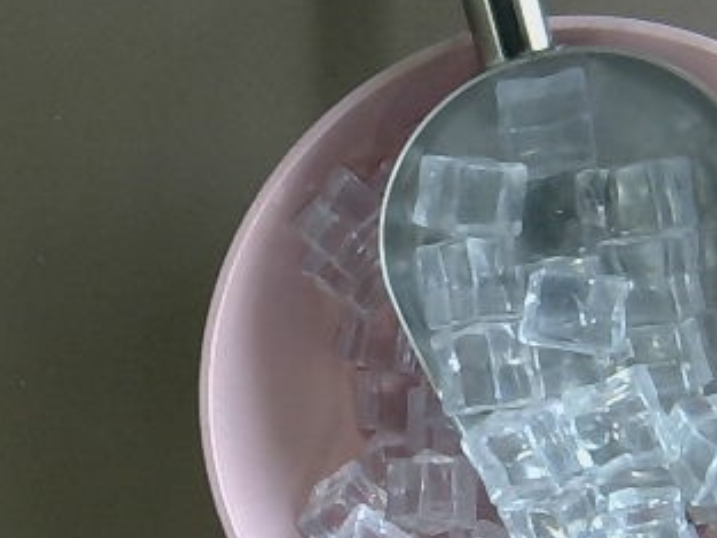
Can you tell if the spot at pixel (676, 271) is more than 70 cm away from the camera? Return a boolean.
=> false
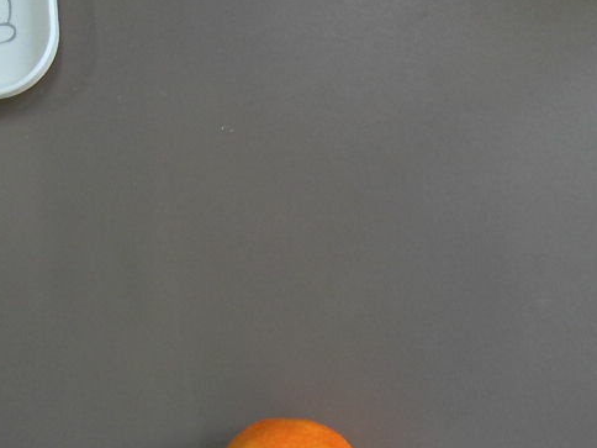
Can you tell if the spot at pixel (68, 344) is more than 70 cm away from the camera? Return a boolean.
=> false
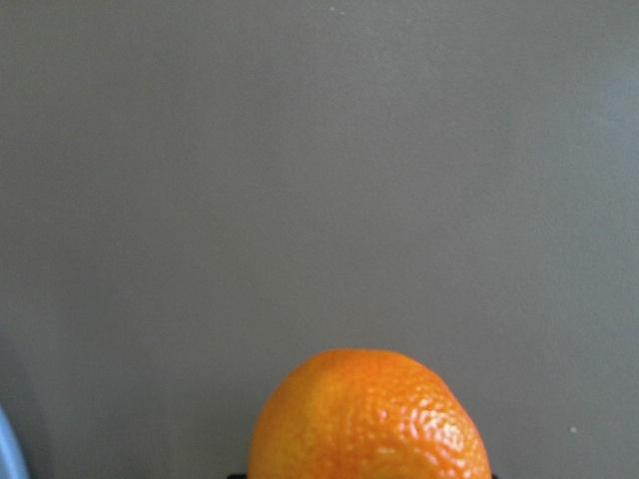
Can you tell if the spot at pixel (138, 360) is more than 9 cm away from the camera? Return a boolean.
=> true
